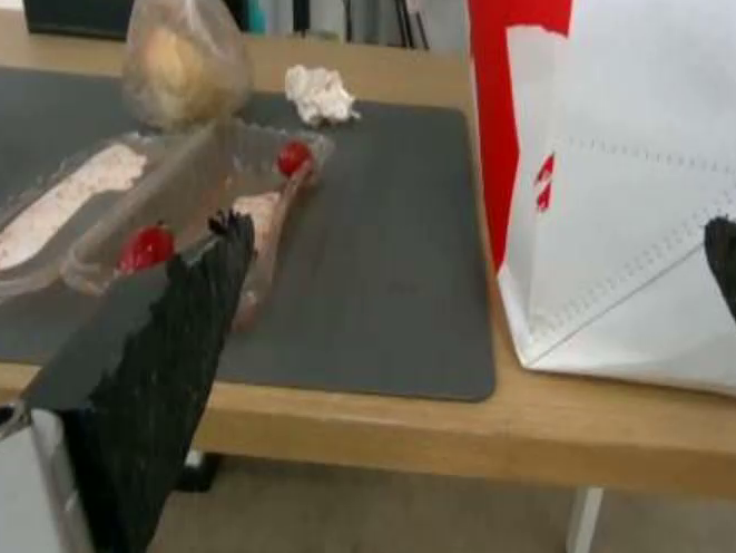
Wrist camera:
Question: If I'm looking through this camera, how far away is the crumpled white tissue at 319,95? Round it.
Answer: Roughly 56 cm.

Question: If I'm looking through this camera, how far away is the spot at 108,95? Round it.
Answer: Roughly 61 cm.

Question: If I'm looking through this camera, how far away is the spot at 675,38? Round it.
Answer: Roughly 22 cm.

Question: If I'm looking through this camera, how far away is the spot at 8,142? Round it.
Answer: Roughly 51 cm.

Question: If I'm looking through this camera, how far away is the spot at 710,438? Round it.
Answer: Roughly 24 cm.

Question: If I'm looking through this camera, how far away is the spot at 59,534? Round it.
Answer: Roughly 7 cm.

